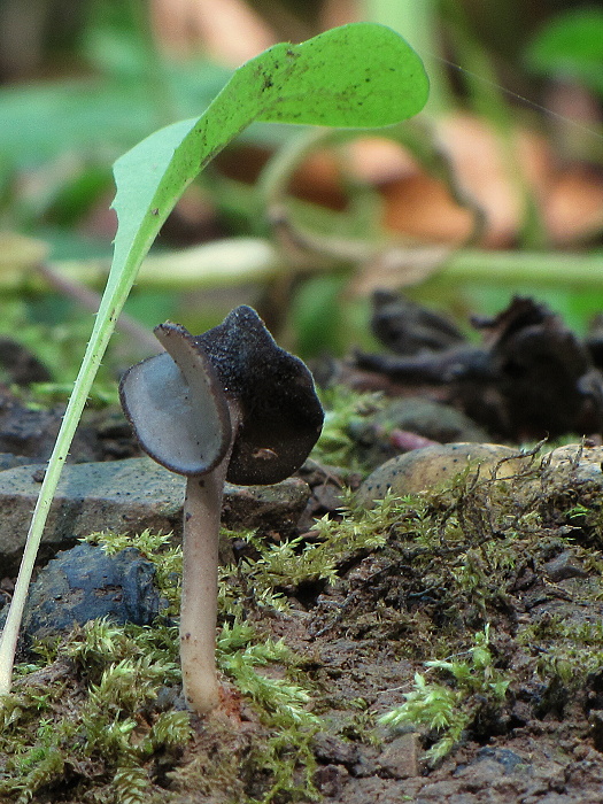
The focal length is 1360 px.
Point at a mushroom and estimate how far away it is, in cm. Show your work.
Location: (216, 443)
Endpoints: (192, 709), (237, 309)
Size in the image = √((237 - 192)² + (709 - 309)²) = 403 px
Real size ≈ 4.0 cm
Distance = focal length × real size / size in the image = 1360 × 4.0 / 403 = 13.5 cm
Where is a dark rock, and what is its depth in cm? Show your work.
Location: (91, 590)
Endpoints: (26, 604), (154, 578)
Size in the image = √((154 - 26)² + (604 - 578)²) = 131 px
Real size ≈ 1.4 cm
Distance = focal length × real size / size in the image = 1360 × 1.4 / 131 = 14.5 cm
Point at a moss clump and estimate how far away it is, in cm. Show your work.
Location: (454, 697)
Endpoints: (392, 727), (493, 661)
Size in the image = √((493 - 392)² + (727 - 661)²) = 121 px
Real size ≈ 1.2 cm
Distance = focal length × real size / size in the image = 1360 × 1.2 / 121 = 13.5 cm
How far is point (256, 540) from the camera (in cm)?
16.4
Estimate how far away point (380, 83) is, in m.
0.150
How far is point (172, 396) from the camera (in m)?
0.134
